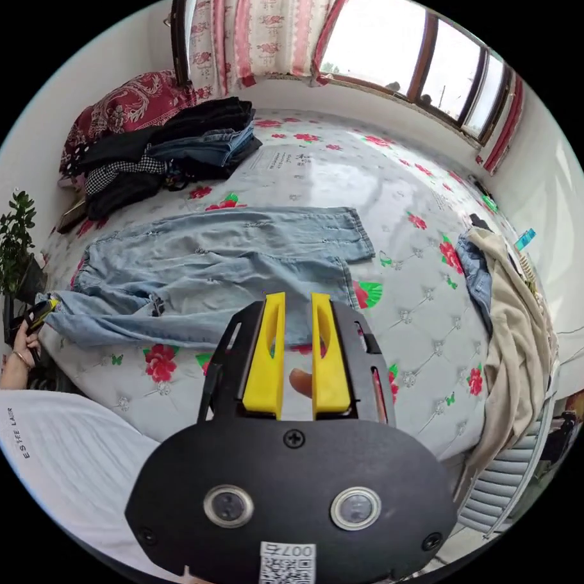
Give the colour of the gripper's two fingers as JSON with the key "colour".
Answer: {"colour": "yellow"}
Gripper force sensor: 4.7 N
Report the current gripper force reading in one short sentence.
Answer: The gripper force sensor reads 4.7 N.
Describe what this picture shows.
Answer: A fisheye view past a black gripper with yellow fingers shows a pair of jeans spread on a floral bed, with piles of clothes, a pillow, a plant and a window around it.
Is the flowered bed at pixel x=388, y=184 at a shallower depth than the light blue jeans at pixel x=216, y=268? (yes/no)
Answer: No
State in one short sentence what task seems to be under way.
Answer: Someone seems to be folding clothes using hand-held grippers.
